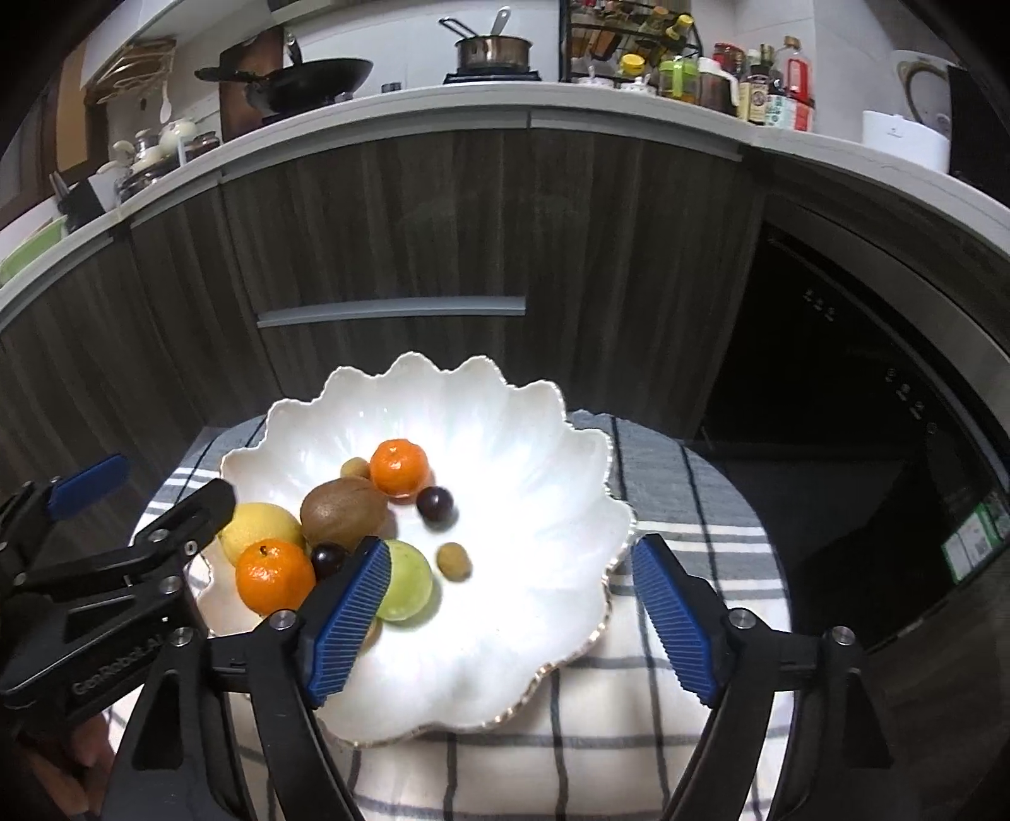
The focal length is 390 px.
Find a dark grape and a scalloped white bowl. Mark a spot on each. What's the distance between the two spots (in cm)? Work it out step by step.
Dark grape: at (434, 504), depth: about 26.5 cm
Scalloped white bowl: at (556, 405), depth: about 28.2 cm
Offset in the image plane: about 11.1 cm
Depth offset = 28.2 - 26.5 = 1.7 cm
Straight-line distance = sqrt(offset in the image plane^2 + depth offset^2) = sqrt(11.1^2 + 1.7^2) = 11.2 cm
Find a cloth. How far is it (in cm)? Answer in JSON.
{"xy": [695, 506], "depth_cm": 29.4}
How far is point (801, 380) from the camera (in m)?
0.447
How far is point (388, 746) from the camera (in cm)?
16.7
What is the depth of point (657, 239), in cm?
57.9
